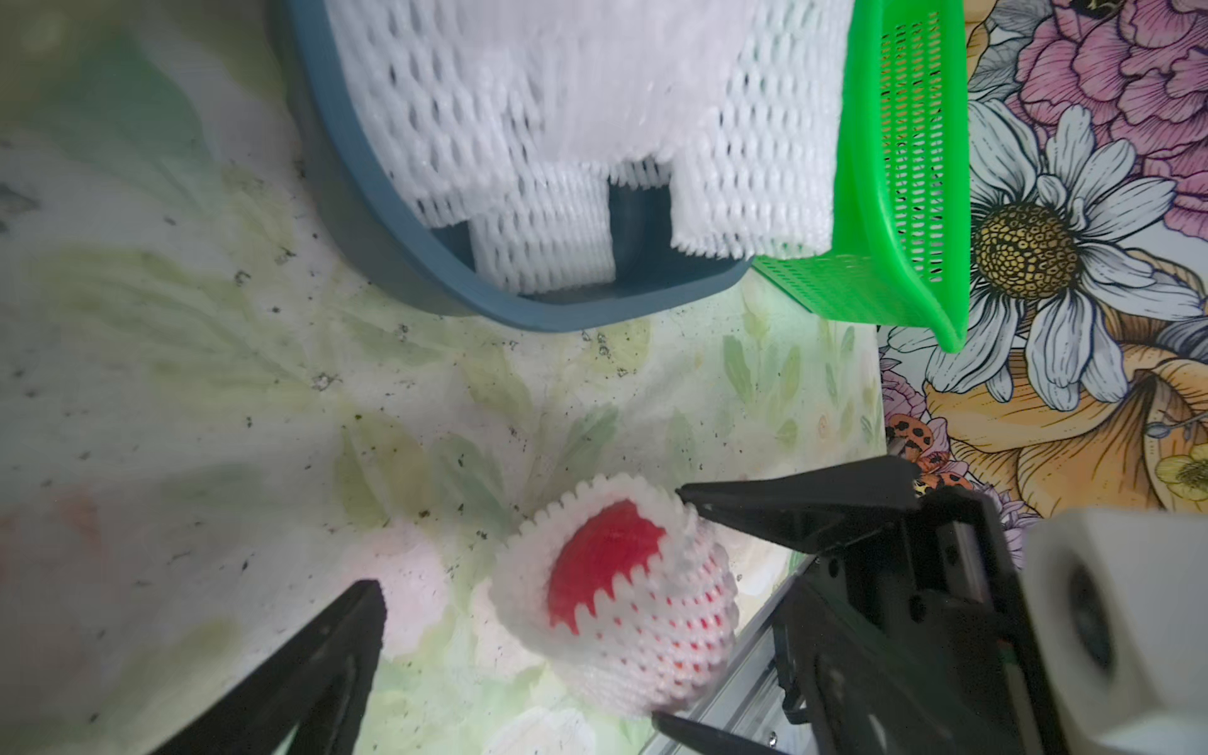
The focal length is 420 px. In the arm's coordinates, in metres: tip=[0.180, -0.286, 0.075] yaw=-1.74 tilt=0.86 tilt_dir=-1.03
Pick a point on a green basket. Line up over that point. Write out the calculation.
Green basket: pixel (891, 276)
Where the gripper would land: (458, 527)
Error right in the picture: about 0.173 m
Error up in the picture: about 0.094 m
Picture right, in the arm's axes = (cos(yaw), sin(yaw)) = (cos(-1.74), sin(-1.74)) = (-0.168, -0.986)
Picture up, in the arm's axes = (-sin(yaw), cos(yaw)) = (0.986, -0.168)
Move = error right * picture right + error up * picture up = 0.173 * (-0.168, -0.986) + 0.094 * (0.986, -0.168) = (0.064, -0.186) m
Goal = tip + move = (0.180, -0.286) + (0.064, -0.186) = (0.244, -0.472) m
Length of the move = sqrt(0.064^2 + (-0.186)^2) = 0.197 m
Lined up before moving (within 0.02 m)? 0.197 >= 0.02, so no
